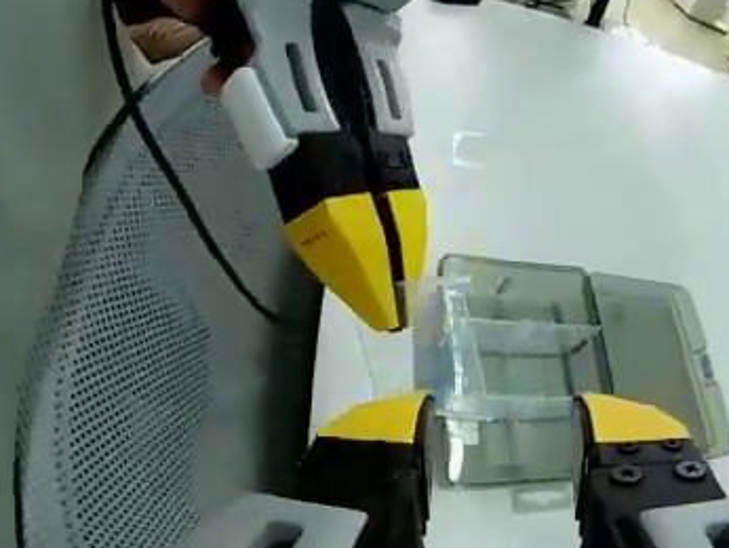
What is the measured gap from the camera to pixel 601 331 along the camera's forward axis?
0.284 metres

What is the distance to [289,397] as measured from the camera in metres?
0.304

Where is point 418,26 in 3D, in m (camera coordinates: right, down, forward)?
(0.065, -0.368, 0.590)

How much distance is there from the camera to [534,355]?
12.63 inches

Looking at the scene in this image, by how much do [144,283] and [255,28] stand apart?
0.163m

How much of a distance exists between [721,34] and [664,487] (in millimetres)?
5038

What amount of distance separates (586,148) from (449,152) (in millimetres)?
179

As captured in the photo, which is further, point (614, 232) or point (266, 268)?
point (614, 232)

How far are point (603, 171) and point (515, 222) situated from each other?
6.17 inches

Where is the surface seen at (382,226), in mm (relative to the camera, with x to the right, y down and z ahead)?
(6, -16, 153)

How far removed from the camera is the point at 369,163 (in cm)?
15.3

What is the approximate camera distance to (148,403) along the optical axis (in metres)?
0.222

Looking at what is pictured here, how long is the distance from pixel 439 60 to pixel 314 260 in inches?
19.57

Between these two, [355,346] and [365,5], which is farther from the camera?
[355,346]

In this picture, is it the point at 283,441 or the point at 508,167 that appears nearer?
the point at 283,441

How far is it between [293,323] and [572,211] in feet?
0.946

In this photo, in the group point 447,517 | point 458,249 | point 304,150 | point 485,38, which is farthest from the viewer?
point 485,38

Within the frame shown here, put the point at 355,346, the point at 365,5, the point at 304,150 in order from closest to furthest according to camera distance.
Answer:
the point at 304,150 < the point at 365,5 < the point at 355,346

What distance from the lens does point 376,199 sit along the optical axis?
15.3 centimetres

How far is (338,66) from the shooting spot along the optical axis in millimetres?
158

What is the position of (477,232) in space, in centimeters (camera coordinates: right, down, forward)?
(10.0, -3.6, 38.5)

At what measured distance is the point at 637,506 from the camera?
60 mm

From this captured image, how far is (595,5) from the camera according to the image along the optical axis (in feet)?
2.641
